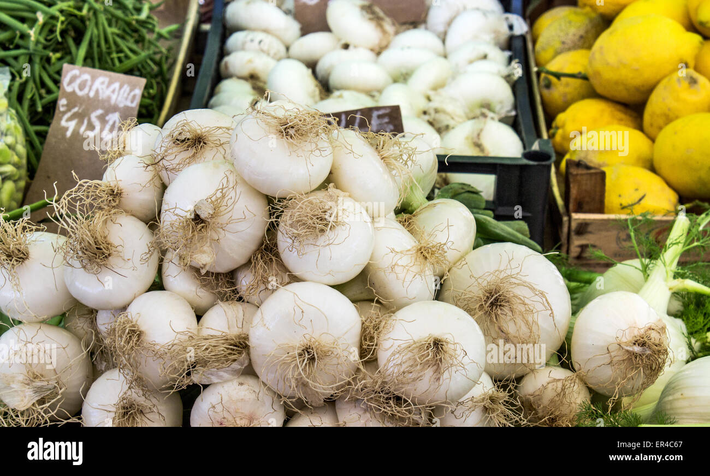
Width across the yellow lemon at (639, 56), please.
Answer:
74 millimetres wide.
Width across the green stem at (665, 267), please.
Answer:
16 millimetres wide.
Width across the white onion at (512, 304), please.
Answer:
81 millimetres wide.
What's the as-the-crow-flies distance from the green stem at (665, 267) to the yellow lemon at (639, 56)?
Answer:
About 319 millimetres.
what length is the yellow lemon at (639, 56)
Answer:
I'd guess 119 millimetres.
